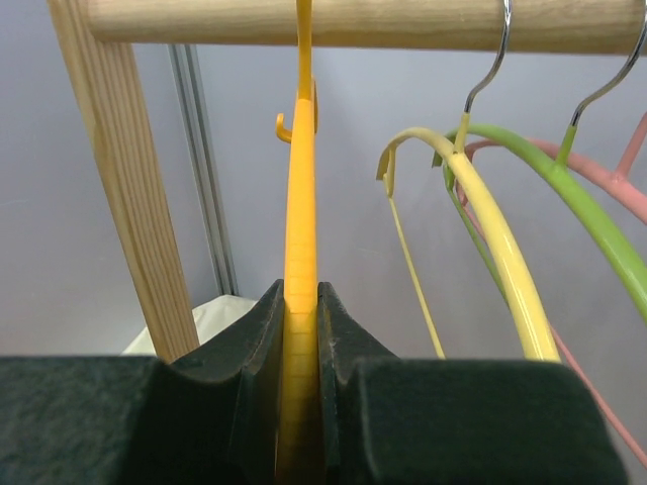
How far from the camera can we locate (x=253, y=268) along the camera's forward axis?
796 millimetres

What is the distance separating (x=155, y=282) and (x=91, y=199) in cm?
31.6

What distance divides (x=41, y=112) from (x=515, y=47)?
55.6 centimetres

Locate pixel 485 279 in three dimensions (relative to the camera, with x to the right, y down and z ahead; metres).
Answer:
(0.205, 0.049, 0.485)

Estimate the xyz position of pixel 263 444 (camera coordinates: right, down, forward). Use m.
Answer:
(-0.012, 0.042, 0.081)

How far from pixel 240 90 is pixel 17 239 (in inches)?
14.65

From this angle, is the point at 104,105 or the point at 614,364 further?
the point at 614,364

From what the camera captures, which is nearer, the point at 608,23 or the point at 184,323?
the point at 608,23

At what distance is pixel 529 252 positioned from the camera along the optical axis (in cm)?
43.8

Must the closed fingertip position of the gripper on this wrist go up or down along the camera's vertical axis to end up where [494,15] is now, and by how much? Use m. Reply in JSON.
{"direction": "up", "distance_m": 0.114}

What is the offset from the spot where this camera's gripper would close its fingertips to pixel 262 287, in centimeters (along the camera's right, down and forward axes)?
(-11.3, 7.8, 65.8)

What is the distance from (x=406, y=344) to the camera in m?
0.62

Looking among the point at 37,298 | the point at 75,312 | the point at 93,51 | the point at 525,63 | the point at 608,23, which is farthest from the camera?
the point at 75,312

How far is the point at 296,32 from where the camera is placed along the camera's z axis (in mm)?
201

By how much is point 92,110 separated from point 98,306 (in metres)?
0.48

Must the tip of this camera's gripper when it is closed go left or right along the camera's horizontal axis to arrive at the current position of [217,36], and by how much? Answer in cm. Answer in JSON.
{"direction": "left", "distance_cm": 5.1}

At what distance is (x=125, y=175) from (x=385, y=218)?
0.34m

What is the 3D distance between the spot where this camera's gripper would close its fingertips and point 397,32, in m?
0.13

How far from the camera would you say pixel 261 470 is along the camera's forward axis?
8.0 centimetres

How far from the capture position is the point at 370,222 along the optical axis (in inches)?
21.97

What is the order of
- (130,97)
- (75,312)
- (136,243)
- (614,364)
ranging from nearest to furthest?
(130,97) → (136,243) → (614,364) → (75,312)

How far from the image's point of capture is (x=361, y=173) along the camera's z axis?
530mm

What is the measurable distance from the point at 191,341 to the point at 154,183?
0.18m

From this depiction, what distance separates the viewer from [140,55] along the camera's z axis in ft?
1.88

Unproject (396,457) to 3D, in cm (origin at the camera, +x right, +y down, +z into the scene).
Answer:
(0.6, 1.6, 2.9)

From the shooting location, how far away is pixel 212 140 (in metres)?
0.69
